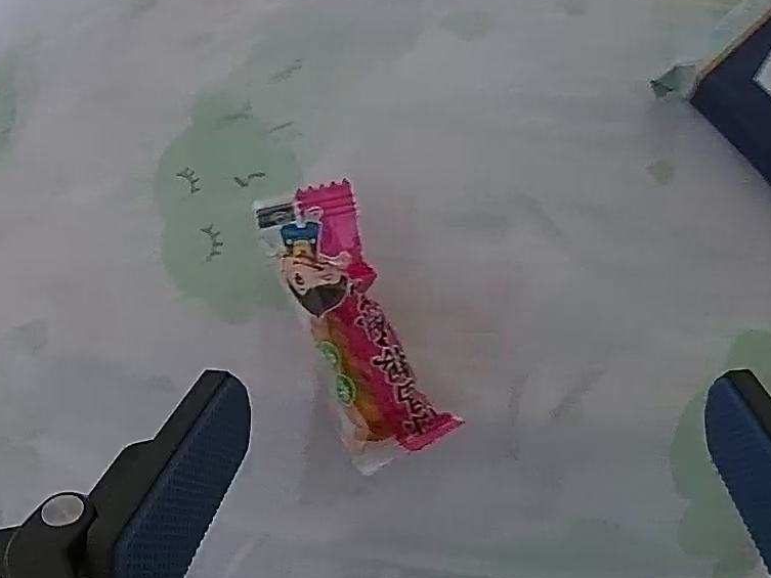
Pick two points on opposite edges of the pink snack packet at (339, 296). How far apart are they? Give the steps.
True size ≈ 6.6 cm
Opposite edges: (292, 196), (411, 450)
Apparent size = √((411 − 292)² + (450 − 196)²) = 280 px
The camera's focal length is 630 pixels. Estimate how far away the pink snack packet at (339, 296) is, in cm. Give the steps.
Distance = focal length × true size / apparent size = 630 × 6.6 / 280 = 14.8 cm
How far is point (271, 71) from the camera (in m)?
0.18
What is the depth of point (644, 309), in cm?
15.4
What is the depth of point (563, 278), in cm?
15.7
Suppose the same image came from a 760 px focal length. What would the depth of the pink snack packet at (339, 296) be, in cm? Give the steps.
Distance = focal length × true size / apparent size = 760 × 6.6 / 280 = 17.9 cm
